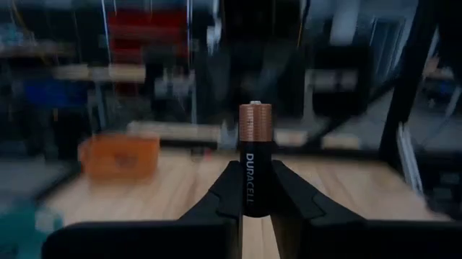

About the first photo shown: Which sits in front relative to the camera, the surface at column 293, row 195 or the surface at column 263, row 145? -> surface at column 293, row 195
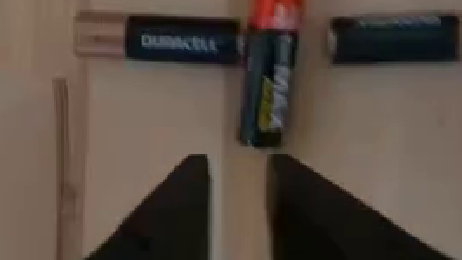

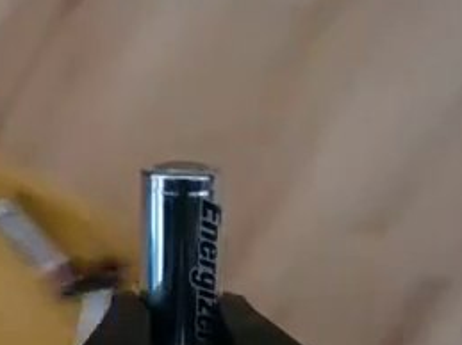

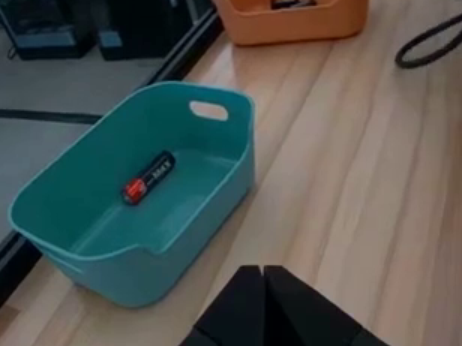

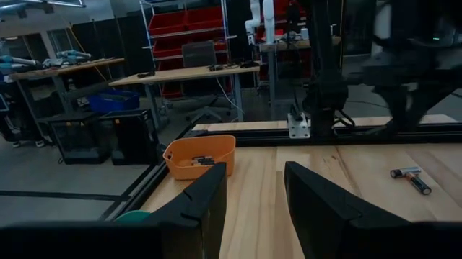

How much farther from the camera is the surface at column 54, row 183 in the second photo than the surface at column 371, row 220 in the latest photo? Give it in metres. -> 0.121
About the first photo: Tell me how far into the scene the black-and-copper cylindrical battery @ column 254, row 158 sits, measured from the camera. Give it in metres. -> 0.093
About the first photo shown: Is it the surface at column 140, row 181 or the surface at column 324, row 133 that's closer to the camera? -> surface at column 140, row 181
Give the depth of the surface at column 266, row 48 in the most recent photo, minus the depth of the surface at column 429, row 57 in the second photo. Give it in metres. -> 2.245
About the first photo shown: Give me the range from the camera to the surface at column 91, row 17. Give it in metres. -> 3.323
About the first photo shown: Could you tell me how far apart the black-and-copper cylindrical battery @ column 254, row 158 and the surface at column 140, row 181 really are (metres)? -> 0.454
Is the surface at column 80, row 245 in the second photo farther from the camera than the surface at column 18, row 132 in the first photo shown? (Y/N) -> N.
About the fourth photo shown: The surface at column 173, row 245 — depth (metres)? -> 0.264
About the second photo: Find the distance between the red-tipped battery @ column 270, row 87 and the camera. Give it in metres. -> 0.155
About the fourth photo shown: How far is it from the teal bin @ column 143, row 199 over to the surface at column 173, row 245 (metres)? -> 0.094
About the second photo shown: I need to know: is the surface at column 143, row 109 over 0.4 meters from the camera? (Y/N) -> N.
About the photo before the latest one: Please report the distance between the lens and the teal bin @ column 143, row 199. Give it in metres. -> 0.350
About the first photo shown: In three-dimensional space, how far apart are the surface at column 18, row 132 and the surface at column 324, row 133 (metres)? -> 2.730
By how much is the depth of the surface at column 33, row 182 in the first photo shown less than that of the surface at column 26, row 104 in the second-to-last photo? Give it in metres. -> 0.516
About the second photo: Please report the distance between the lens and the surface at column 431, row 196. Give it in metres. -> 0.172
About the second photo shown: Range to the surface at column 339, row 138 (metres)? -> 0.170
